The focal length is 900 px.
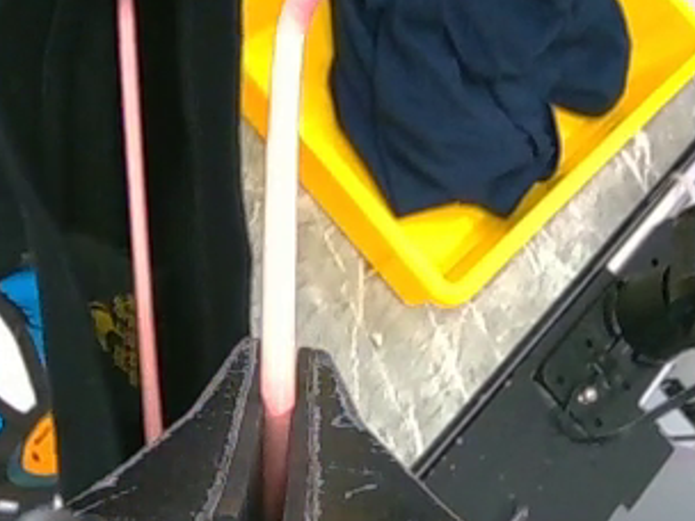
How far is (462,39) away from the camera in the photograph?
2.092ft

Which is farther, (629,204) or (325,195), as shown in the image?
(629,204)

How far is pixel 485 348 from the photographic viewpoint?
62.3 cm

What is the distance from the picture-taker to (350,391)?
22.53 inches

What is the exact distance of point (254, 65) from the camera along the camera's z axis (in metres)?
0.59

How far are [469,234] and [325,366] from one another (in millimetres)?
524

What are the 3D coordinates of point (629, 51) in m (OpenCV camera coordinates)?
(0.228, -0.169, 0.725)

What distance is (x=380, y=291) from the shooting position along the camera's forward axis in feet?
1.98

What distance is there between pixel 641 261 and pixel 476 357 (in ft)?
0.55

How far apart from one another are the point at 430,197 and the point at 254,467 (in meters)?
0.54

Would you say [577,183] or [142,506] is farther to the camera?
[577,183]

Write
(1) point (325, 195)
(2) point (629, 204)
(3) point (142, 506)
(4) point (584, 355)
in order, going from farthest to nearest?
(2) point (629, 204) → (4) point (584, 355) → (1) point (325, 195) → (3) point (142, 506)

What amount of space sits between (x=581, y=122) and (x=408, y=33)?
180 millimetres

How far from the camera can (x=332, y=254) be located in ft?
1.97

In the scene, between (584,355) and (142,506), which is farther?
(584,355)

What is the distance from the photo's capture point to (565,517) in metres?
0.60

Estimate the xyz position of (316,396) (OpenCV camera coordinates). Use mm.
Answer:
(-4, 17, 115)

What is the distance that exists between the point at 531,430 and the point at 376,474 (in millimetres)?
541

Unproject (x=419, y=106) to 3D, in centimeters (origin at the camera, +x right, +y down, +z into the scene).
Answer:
(5.0, -10.6, 61.9)

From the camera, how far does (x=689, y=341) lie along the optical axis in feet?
1.94

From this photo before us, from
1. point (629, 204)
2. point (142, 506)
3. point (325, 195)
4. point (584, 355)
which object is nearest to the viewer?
point (142, 506)

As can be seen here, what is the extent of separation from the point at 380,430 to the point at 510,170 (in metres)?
0.21

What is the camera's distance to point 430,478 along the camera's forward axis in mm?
570
